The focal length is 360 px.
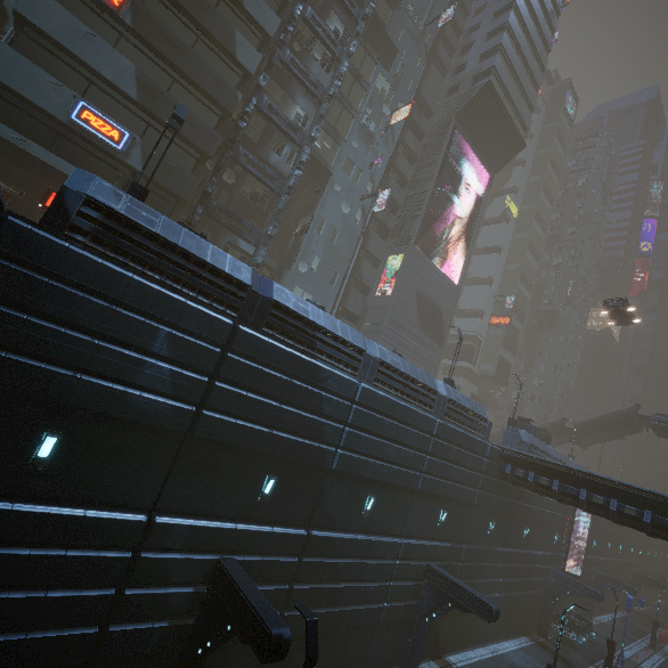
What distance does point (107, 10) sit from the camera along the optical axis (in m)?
17.1

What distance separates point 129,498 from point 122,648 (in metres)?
4.01

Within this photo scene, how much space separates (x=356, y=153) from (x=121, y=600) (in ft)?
104

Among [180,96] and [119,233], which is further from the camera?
[180,96]

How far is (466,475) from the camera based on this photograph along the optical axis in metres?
20.8

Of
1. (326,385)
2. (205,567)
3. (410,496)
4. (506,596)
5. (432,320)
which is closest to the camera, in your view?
(205,567)

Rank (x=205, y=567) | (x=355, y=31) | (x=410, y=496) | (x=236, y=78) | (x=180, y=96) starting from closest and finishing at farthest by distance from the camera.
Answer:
(x=205, y=567) → (x=410, y=496) → (x=180, y=96) → (x=236, y=78) → (x=355, y=31)

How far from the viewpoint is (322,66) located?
92.8ft

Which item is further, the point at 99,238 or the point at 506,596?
the point at 506,596

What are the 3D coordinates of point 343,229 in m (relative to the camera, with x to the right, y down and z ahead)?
(0.85, -8.73, 30.40)

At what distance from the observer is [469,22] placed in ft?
137

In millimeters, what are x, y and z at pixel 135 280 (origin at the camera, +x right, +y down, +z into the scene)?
(-5281, -1412, 9768)

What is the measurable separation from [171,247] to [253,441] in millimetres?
6646

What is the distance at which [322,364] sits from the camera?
1395cm

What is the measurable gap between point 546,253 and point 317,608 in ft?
268

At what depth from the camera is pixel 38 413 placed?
885 centimetres

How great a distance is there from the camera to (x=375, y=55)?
3366cm

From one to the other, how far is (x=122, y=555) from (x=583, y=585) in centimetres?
3303

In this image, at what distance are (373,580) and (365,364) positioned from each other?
991 cm

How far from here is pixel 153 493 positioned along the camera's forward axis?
34.7 ft

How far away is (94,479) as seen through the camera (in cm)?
965

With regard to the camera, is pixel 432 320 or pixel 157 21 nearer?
pixel 157 21

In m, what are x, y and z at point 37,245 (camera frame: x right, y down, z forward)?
(-6.83, -2.04, 8.48)
